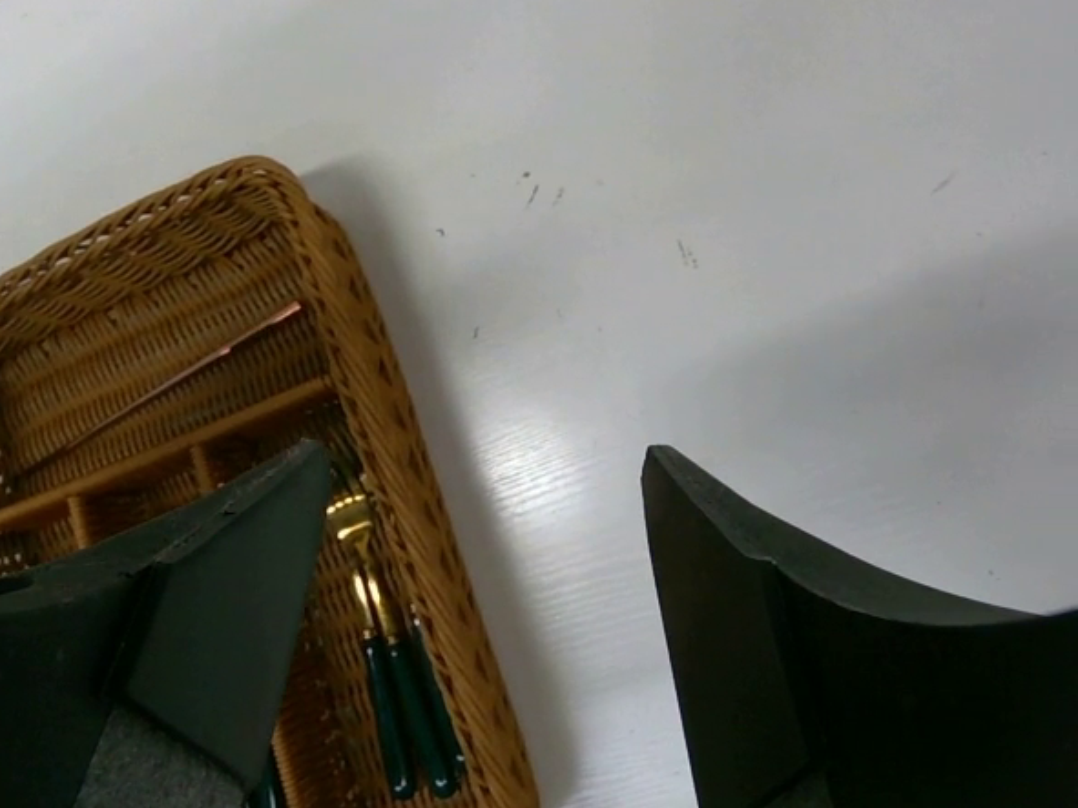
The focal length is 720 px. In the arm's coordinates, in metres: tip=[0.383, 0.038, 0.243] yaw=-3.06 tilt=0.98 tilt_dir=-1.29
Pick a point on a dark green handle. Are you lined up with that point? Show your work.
Dark green handle: at (382, 692)
Going straight down, the gripper lands at: (630, 439)
Error right in the image ≈ -0.127 m
Error up in the image ≈ -0.131 m
Image right, in the arm's axes = (cos(yaw), sin(yaw)) = (cos(-3.06), sin(-3.06)) = (-0.997, -0.082)
Image up, in the arm's axes = (-sin(yaw), cos(yaw)) = (0.082, -0.997)
Move = error right * image right + error up * image up = -0.127 * (-0.997, -0.082) + (-0.131) * (0.082, -0.997) = (0.116, 0.141) m
New position = tip + move = (0.383, 0.038) + (0.116, 0.141) = (0.499, 0.179) m
Distance to move = sqrt(0.116^2 + 0.141^2) = 0.183 m
Lined up (within 0.02 m)? 0.183 >= 0.02, so no
